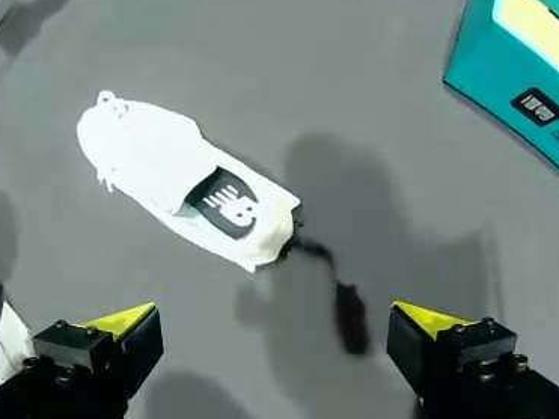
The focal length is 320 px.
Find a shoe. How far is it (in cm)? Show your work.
Position in the image: (186, 180)
Edge pixels: (159, 221), (209, 143)
Apparent span = √((209 − 159)² + (221 − 143)²) = 93 px
True span ≈ 8.3 cm
Distance = focal length × true span / apparent span = 320 × 8.3 / 93 = 28.6 cm
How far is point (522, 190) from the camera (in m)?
0.319
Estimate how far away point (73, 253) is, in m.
0.371
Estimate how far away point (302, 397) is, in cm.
32.2
